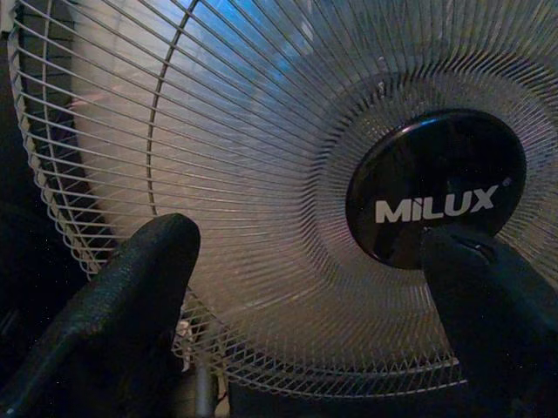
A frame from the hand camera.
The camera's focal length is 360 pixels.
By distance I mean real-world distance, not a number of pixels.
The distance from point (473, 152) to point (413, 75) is four centimetres.
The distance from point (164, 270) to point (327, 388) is twenty-one centimetres.
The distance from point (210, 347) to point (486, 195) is eighteen centimetres.
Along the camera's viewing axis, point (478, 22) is fifteen centimetres out.
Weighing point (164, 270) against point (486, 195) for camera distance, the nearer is point (164, 270).
